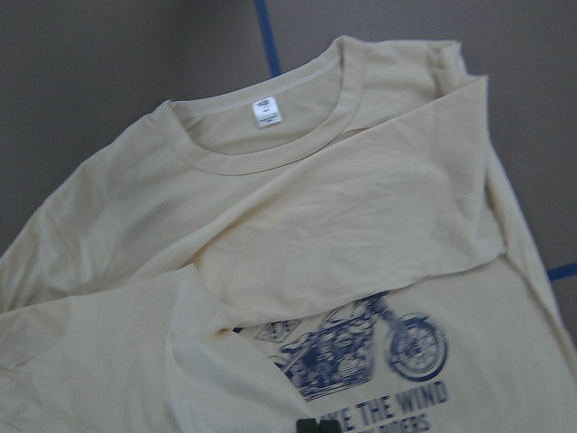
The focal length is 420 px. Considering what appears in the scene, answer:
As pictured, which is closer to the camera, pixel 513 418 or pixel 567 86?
pixel 513 418

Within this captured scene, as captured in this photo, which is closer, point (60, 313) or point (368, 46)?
point (60, 313)

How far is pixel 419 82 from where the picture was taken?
38.0 centimetres

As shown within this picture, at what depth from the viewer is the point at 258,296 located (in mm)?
361

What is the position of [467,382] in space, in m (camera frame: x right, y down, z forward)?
(0.148, 0.136, 0.348)

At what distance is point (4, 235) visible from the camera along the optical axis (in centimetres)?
37.1

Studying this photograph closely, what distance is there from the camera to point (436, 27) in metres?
0.385

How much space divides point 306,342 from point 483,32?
1.056 feet

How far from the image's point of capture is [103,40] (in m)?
0.390

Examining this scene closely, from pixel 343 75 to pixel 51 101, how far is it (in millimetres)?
268

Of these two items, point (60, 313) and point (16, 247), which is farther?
point (16, 247)

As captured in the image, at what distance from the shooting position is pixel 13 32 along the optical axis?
39.3 centimetres

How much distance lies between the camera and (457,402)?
1.135 ft

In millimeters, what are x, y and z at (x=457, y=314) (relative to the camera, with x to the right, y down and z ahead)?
(143, 81, 355)

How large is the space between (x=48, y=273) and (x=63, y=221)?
1.86 inches

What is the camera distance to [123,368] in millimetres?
321

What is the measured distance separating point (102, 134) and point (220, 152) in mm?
109

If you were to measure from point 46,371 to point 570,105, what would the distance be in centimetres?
50.1

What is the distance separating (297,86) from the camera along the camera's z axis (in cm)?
38.1

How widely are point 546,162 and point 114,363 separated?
400mm

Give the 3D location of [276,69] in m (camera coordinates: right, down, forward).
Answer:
(-0.012, -0.137, 0.383)
